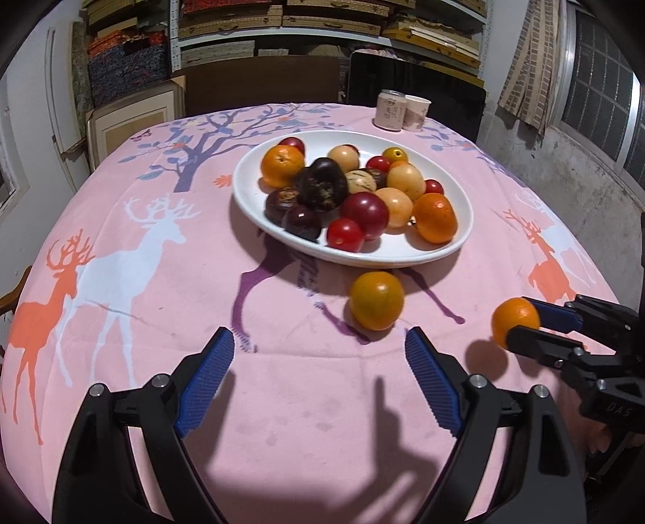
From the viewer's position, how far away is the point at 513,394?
2.37 inches

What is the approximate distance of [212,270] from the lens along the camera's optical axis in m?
0.187

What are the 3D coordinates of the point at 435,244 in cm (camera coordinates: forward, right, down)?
(21.1, 10.7, -2.0)

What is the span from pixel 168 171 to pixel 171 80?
43.08 inches

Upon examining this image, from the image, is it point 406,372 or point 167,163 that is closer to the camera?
point 406,372

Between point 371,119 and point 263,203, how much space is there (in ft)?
1.460

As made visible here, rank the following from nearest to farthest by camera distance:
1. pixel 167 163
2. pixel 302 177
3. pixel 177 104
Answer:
pixel 302 177, pixel 167 163, pixel 177 104

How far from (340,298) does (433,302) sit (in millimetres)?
77

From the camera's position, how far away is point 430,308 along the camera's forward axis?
0.180 metres

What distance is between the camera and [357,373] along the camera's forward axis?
144 mm

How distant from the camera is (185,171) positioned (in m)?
0.297

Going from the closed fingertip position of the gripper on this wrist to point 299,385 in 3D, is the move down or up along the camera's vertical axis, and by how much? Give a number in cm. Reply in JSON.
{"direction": "down", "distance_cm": 3.7}

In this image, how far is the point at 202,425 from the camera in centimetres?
11.1

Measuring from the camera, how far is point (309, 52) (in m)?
0.988

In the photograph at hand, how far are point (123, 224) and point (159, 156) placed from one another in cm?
20.2

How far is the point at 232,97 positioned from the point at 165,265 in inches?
48.77

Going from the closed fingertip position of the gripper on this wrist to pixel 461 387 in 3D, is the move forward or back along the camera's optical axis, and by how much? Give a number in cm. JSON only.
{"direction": "back", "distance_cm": 6.3}

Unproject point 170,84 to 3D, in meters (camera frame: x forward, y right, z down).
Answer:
(0.827, -0.750, -0.913)

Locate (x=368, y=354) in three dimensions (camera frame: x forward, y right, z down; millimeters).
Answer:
(153, 32, 58)

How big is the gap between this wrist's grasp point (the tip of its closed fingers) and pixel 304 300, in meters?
0.050

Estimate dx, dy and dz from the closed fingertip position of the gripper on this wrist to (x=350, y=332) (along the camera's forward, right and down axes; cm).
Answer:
(3.2, 2.1, 1.0)

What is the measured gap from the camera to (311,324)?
16.5 centimetres

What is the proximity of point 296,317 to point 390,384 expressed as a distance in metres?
0.078

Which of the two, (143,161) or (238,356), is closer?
(238,356)

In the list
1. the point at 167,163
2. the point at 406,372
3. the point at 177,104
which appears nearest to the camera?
the point at 406,372

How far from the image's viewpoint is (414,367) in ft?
0.329

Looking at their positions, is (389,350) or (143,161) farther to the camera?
(143,161)
